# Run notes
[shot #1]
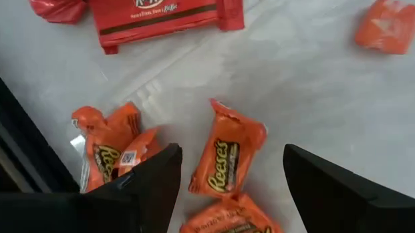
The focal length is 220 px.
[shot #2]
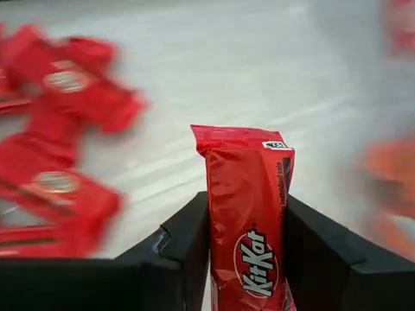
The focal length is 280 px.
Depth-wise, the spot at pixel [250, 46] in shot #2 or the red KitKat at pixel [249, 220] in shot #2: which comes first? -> The red KitKat at pixel [249, 220] in shot #2
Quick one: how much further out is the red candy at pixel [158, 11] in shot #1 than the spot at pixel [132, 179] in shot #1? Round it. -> Approx. 0.05m
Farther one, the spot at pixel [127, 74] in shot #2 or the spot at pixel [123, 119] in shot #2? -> The spot at pixel [127, 74] in shot #2
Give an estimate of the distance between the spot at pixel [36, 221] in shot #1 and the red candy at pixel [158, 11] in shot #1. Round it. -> Approx. 0.11m
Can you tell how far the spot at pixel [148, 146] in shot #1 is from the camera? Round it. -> Approx. 0.13m
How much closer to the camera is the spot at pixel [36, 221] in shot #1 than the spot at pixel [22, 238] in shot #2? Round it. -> 0.11m
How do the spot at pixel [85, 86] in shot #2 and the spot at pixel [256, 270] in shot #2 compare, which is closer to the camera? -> The spot at pixel [256, 270] in shot #2
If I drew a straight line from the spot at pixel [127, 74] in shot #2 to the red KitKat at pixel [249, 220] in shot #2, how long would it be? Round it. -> Approx. 0.17m
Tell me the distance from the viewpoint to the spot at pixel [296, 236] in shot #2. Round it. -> Approx. 0.08m
